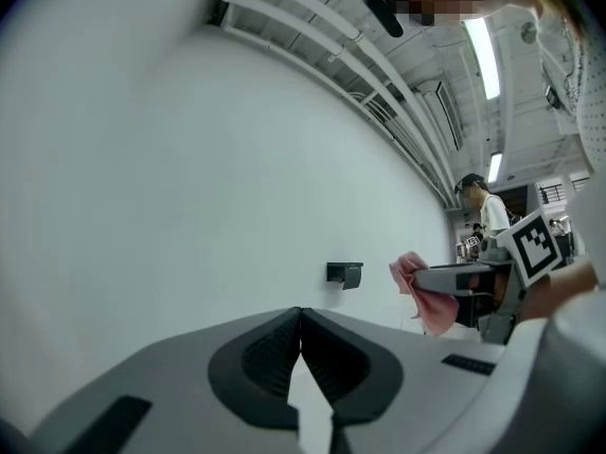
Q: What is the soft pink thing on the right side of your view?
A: A cloth
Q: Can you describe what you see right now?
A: I see a tilted view of an indoor space with a large white wall, pipes along the ceiling, people at the right, a gripper holding a pink cloth, and dark gripper fingers in the foreground.
Q: The black wall holder located at <345, 274> less wide than 0.09 m? Return a boolean.
A: False
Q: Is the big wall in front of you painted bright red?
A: No, the wall is white.
